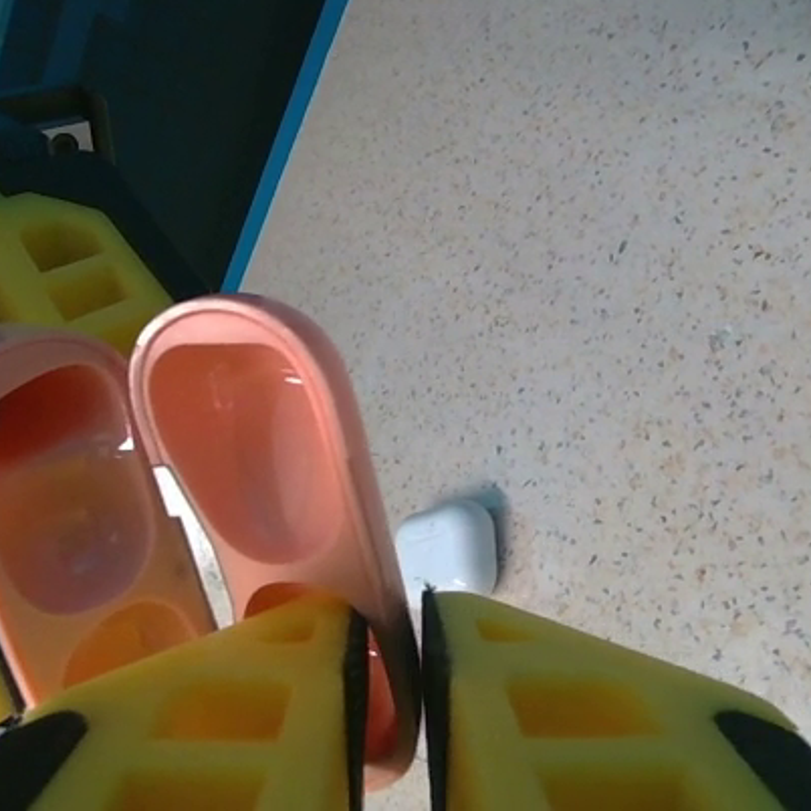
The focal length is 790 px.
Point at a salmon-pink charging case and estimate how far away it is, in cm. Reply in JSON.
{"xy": [245, 406], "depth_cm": 8.4}
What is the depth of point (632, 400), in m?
0.301
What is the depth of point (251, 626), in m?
0.079
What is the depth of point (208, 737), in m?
0.068
